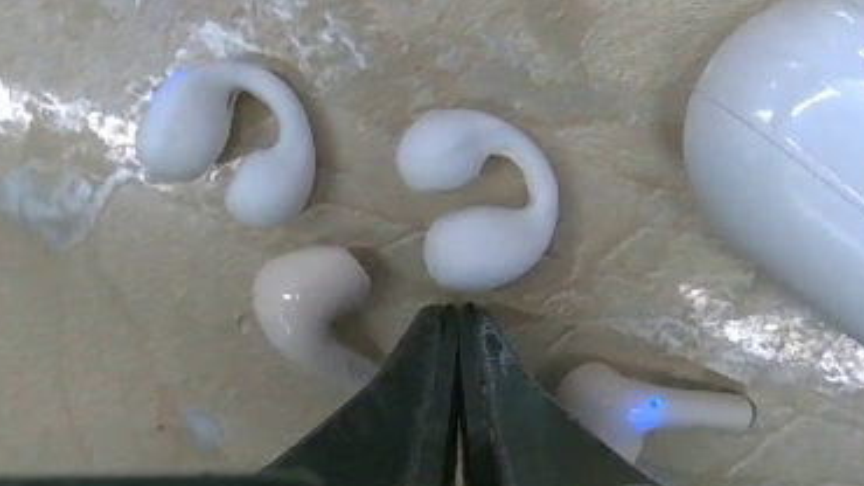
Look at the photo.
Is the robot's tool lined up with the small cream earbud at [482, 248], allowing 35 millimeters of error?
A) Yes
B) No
A) Yes
